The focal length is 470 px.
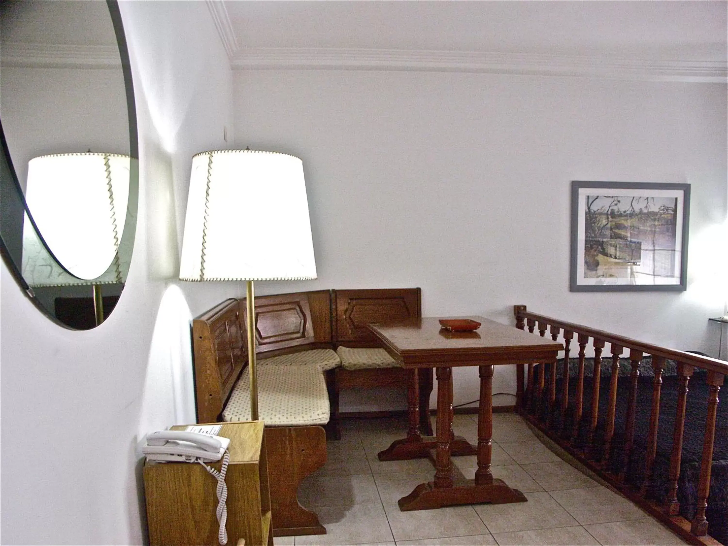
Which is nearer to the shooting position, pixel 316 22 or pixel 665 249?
pixel 316 22

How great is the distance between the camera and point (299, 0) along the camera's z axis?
2.97 m

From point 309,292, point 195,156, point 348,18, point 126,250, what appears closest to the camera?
point 126,250

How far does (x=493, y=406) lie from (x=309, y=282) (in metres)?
1.89

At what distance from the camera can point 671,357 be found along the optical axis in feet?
7.44

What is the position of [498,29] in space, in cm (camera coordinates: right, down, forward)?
(96, -174, 335)

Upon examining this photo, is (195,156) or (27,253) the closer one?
(27,253)

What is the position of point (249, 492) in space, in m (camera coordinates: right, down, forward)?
(-0.34, 0.64, 1.37)

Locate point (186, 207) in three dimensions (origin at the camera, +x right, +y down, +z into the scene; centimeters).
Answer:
(-69, -25, 183)

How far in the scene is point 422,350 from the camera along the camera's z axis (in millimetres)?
2156

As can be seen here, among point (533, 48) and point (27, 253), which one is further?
point (533, 48)

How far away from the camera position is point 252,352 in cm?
191

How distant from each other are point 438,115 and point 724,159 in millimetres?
2593

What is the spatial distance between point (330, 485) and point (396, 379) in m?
0.94

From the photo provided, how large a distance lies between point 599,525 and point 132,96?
271cm

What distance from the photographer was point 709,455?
2098 millimetres

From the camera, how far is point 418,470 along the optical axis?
291cm

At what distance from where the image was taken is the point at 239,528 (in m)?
1.37

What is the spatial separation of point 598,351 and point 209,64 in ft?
9.50

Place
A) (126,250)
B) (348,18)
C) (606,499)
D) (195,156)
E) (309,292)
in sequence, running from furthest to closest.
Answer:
1. (309,292)
2. (348,18)
3. (606,499)
4. (195,156)
5. (126,250)

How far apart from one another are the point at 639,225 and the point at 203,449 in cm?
403

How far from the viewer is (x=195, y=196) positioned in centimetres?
167

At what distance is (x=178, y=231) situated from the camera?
199 centimetres
